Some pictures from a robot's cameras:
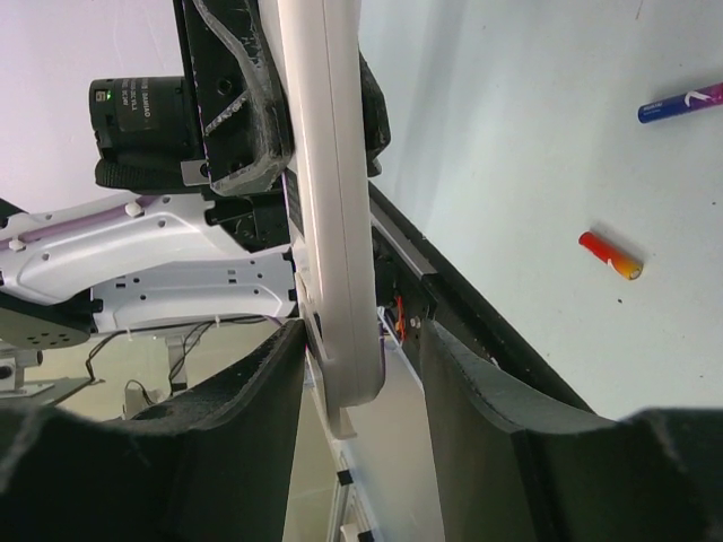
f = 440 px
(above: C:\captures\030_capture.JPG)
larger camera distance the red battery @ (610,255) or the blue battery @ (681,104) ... red battery
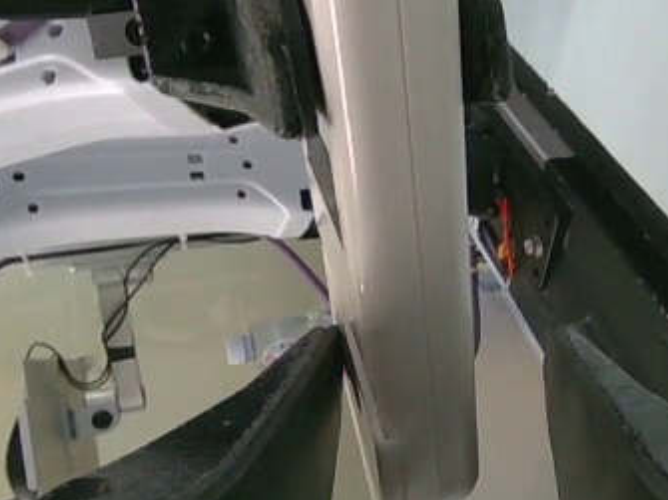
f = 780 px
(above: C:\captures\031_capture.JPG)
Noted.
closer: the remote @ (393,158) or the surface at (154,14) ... remote @ (393,158)
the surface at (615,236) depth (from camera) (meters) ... 0.42
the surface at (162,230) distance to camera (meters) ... 0.46
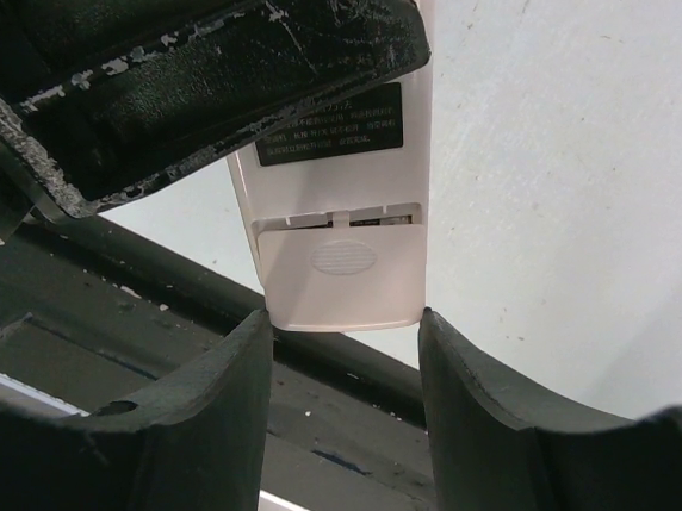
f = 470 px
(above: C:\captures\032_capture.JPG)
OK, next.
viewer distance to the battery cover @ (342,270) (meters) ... 0.14
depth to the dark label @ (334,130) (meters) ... 0.12
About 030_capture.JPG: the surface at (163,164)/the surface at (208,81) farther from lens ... surface at (163,164)
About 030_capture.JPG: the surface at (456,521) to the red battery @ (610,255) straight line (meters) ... 0.24
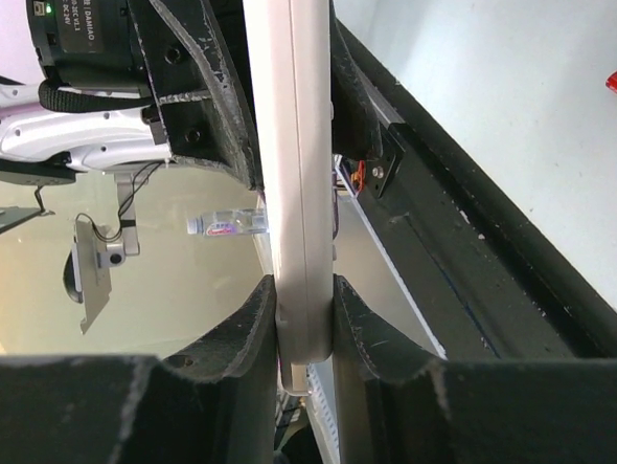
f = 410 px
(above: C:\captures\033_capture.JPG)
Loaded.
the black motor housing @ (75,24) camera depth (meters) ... 0.21
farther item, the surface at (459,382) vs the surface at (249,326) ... surface at (249,326)
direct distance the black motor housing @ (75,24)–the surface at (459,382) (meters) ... 0.25
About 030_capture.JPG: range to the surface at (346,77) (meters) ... 0.10
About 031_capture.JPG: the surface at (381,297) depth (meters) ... 0.10
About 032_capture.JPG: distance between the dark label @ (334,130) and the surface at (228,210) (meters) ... 0.20
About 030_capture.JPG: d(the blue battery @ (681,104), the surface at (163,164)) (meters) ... 0.28
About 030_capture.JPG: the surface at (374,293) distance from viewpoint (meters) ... 0.12
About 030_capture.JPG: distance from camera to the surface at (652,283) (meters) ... 0.26
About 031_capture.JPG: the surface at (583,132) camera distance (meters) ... 0.44
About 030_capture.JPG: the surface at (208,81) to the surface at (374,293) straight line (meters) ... 0.11
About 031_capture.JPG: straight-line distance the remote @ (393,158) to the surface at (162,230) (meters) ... 0.38
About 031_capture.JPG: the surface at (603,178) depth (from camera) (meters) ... 0.43
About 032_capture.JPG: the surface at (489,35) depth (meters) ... 0.25
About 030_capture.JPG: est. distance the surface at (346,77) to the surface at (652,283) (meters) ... 0.24
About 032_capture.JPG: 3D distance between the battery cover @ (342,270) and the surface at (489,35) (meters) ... 0.18
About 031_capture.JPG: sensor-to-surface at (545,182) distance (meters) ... 0.48
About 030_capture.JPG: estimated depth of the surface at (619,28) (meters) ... 0.26
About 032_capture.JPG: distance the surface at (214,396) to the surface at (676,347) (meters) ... 0.33
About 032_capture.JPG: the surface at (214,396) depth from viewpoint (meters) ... 0.08
